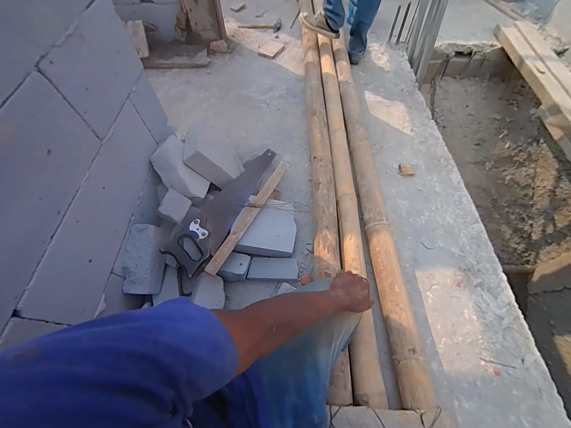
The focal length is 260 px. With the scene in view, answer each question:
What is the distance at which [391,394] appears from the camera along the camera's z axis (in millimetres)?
716

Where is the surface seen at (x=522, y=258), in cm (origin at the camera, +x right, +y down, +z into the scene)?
(162.9, 30.6, 177.5)

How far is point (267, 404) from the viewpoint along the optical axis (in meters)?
0.468

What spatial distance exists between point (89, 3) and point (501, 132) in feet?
7.151

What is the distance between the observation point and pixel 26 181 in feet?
1.543

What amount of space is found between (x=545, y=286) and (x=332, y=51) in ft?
6.528

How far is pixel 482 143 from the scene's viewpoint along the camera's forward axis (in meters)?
1.716

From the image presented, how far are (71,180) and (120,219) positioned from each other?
18.6 centimetres

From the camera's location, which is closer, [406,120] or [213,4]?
[406,120]

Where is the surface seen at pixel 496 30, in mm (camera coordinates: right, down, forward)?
(1278, -1112, 1562)

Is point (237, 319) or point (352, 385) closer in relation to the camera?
point (237, 319)

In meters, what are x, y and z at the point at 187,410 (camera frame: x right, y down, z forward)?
(-0.090, 0.180, 0.237)

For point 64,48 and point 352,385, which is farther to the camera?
point 352,385

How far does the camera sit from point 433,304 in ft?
2.793

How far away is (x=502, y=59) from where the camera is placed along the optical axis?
1582 mm

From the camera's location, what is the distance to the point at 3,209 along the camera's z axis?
1.427 feet

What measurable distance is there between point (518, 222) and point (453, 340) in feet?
4.951

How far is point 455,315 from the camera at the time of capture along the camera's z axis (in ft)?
2.717

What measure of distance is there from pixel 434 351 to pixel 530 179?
1.659m

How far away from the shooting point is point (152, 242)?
75.7 centimetres

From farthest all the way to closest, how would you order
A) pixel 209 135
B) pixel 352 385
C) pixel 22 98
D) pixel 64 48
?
pixel 209 135 → pixel 352 385 → pixel 64 48 → pixel 22 98

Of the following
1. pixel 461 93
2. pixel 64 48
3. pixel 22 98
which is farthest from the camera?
pixel 461 93

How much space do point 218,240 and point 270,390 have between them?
0.460 meters
